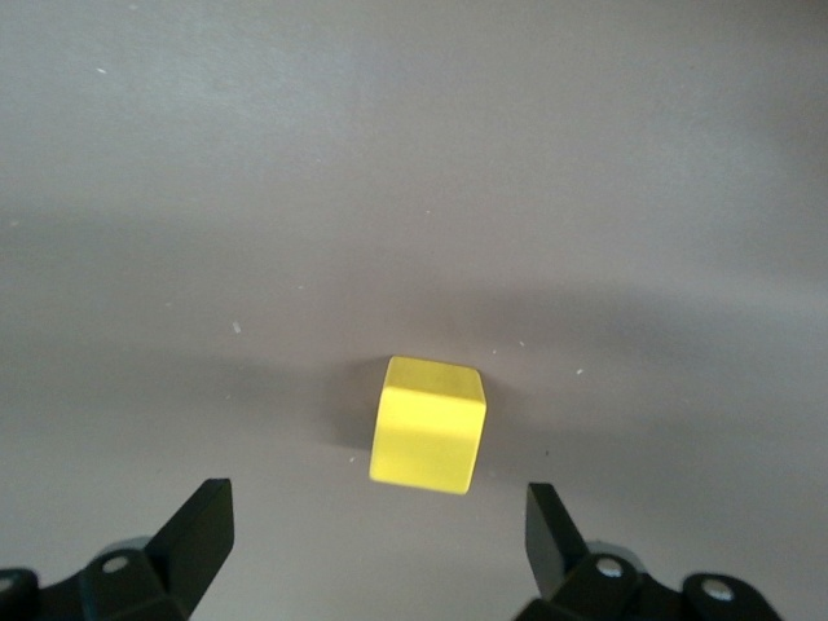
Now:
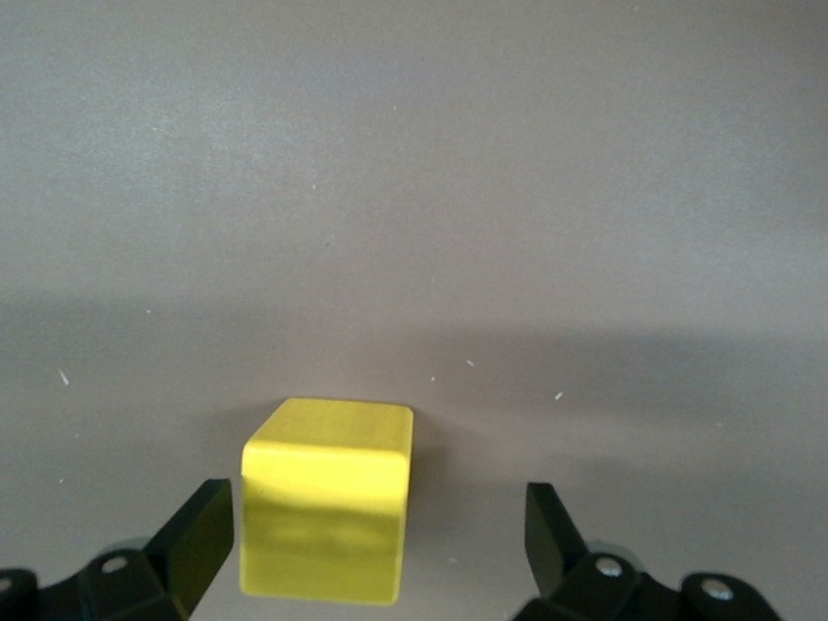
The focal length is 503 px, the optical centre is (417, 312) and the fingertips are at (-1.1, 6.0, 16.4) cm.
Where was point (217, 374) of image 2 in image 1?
[345, 335]
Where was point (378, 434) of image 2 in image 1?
[463, 387]
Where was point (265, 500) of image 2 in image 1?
[392, 425]
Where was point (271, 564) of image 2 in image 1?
[389, 464]
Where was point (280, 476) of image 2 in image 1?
[403, 411]
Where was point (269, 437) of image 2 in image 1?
[397, 384]
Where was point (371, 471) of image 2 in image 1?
[462, 413]
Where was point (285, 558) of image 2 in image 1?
[399, 461]
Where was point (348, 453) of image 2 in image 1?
[448, 400]
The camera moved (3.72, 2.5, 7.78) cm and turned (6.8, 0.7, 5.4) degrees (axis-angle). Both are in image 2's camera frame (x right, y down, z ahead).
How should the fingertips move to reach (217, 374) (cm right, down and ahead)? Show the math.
Match in image 1: (345, 335)
Lens distortion: small
Without the rotation = (345, 335) rotated by (-6.8, -0.7, -5.4) degrees = (343, 403)
Disparity in x = 343 - 217 = 126 px
Pixels from centre = 343 - 417 = -74 px
Depth = (focal length * move right - pixels from centre * move ahead) / disparity = (503 * 3.72 - (-74) * 7.78) / 126 = (1871.16 - (-575.72)) / 126 = 2446.88 / 126 = 19.4 cm
Right of the camera = (x - centre x) * depth / focal length = (217 - 417) * 19.4 / 503 = -7.7 cm
Down from the camera = (y - centre y) * depth / focal length = (374 - 312) * 19.4 / 503 = 2.4 cm
From the fingertips = (right, down, depth) - fingertips = (-7.7, 2.4, 19.4) - (-1.1, 6.0, 16.4) = (-6.6, -3.6, 3.0) cm
Would the fingertips close on that exact spot? no
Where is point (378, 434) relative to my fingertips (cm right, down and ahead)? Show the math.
Match in image 1: (463, 387)
Lens distortion: small
Without the rotation = (463, 387) rotated by (-6.8, -0.7, -5.4) degrees = (468, 445)
Disparity in x = 468 - 378 = 90 px
Pixels from centre = 468 - 417 = 51 px
Depth = (focal length * move right - pixels from centre * move ahead) / disparity = (503 * 3.72 - 51 * 7.78) / 90 = (1871.16 - 396.78) / 90 = 1474.38 / 90 = 16.4 cm
Right of the camera = (x - centre x) * depth / focal length = (378 - 417) * 16.4 / 503 = -1.3 cm
Down from the camera = (y - centre y) * depth / focal length = (434 - 312) * 16.4 / 503 = 4.0 cm
From the fingertips = (right, down, depth) - fingertips = (-1.3, 4.0, 16.4) - (-1.1, 6.0, 16.4) = (-0.2, -2.0, 0.0) cm
Would the fingertips close on that exact spot? no
